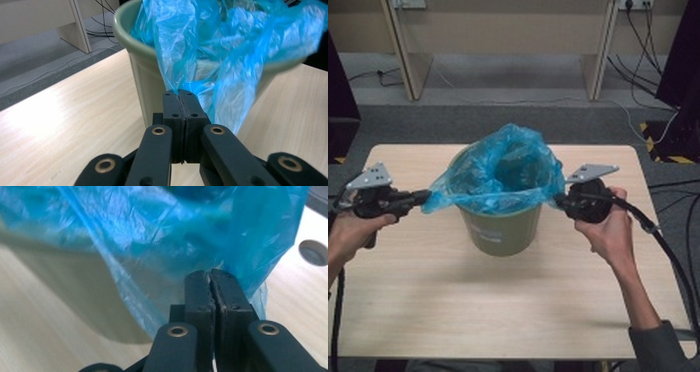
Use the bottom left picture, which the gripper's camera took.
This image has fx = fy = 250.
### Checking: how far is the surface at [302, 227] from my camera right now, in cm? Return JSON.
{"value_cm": 37}

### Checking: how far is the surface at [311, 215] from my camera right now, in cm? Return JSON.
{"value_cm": 39}

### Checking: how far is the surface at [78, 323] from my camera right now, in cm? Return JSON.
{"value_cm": 29}

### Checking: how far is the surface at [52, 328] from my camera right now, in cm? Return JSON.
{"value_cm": 28}

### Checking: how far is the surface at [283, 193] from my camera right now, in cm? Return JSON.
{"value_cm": 9}

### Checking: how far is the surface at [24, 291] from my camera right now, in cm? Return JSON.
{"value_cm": 31}

